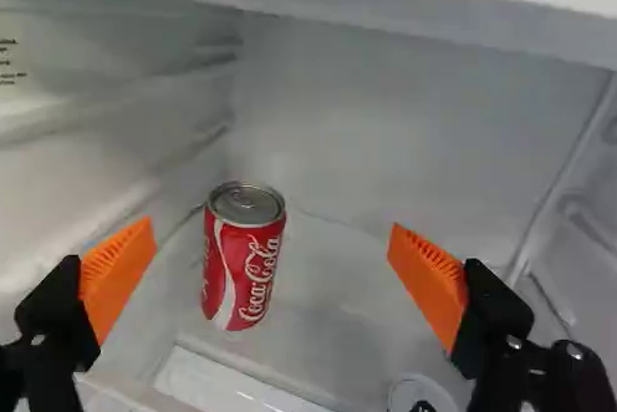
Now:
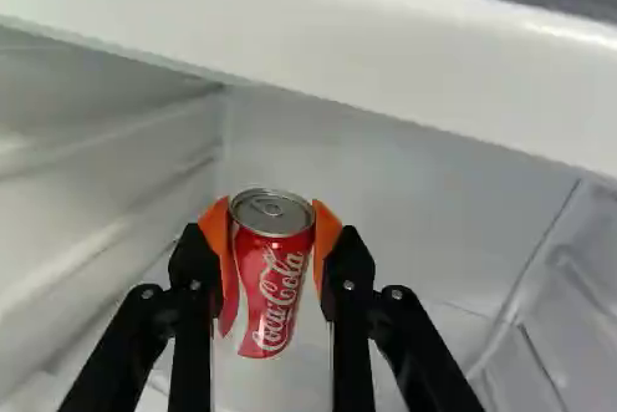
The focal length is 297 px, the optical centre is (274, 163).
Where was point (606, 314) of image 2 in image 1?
[613, 252]
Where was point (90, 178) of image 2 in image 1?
[118, 140]
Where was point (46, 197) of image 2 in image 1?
[82, 155]
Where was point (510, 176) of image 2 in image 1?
[517, 128]
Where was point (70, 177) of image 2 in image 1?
[101, 137]
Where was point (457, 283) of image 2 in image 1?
[467, 237]
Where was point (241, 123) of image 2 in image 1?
[251, 94]
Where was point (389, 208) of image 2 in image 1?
[399, 168]
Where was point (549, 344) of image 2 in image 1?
[558, 287]
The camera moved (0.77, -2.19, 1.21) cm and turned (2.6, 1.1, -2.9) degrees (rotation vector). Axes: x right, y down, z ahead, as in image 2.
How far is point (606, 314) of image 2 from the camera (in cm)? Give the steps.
In image 1: (613, 252)
Lens distortion: too large to triangulate
Estimated depth: about 22.8 cm
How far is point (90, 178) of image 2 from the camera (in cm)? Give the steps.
In image 1: (118, 140)
Lens distortion: small
Corrected for the turn = (118, 140) rotated by (-2.6, -1.1, 2.9) degrees = (112, 145)
Shift in y = 145 - 178 = -33 px
Pixels from centre = 145 - 163 = -18 px
Depth = (focal length * move down - pixels from centre * move ahead) / shift = (297 * (-2.19) - (-18) * 1.21) / (-33) = (-650.43 - (-21.78)) / (-33) = -628.65 / (-33) = 19.1 cm
